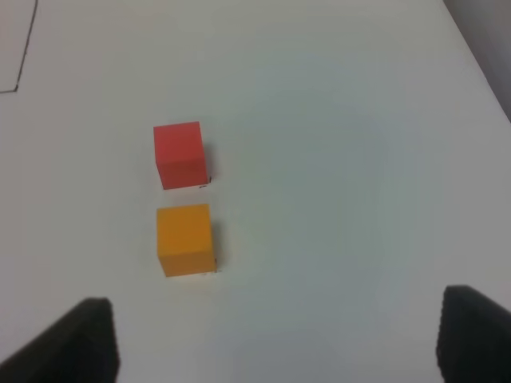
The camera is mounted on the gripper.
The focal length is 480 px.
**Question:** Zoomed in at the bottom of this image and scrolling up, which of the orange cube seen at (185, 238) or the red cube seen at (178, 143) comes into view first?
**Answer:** the orange cube

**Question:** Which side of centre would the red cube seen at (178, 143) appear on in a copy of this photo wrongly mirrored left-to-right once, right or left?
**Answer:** right

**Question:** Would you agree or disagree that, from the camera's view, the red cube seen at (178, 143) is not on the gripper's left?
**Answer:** disagree

